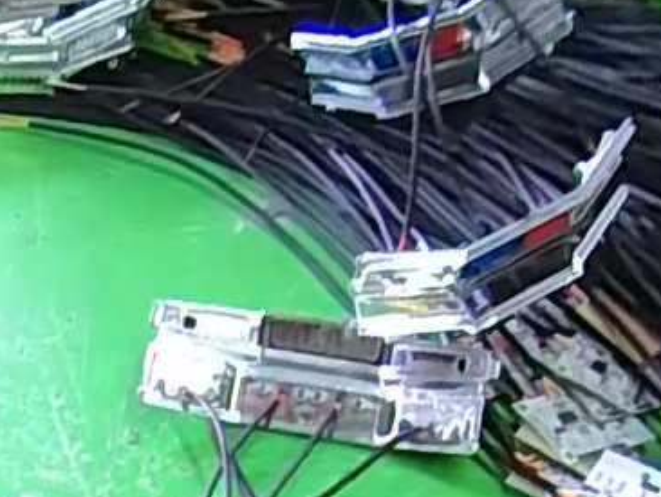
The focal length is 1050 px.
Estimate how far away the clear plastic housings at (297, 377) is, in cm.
30.6
